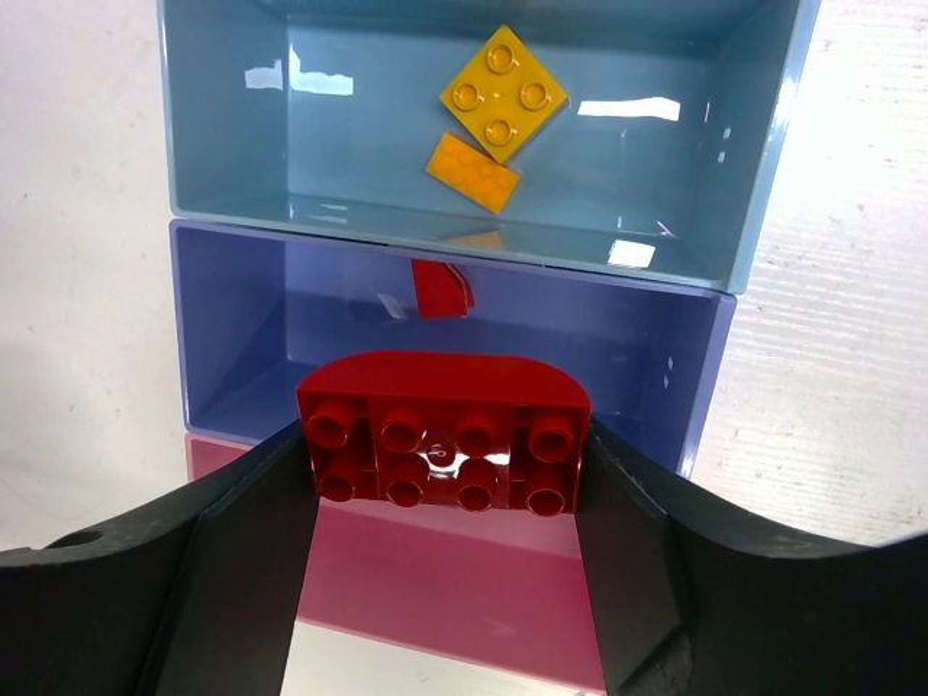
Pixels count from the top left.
Input: In a top-to-bottom list of what's in the photo, would the small red lego at 479,434 be placed ahead of the yellow brick at 503,94?
Output: no
Input: Suppose a depth sensor read the yellow brick at 503,94 as exactly as far away as the small red lego at 479,434, and the reading for the small red lego at 479,434 was accurate. Was the reading for the yellow brick at 503,94 too high or too low?
Output: too low
Input: To make 'the yellow brick at 503,94 is ___ the camera than the small red lego at 479,434' true, which would you put in the blank, closer to or farther from?
Output: farther from
Input: Turn the image a quarter turn anticlockwise: which of the yellow brick at 503,94 or the small red lego at 479,434 is then nearer the left-hand edge?
Output: the yellow brick
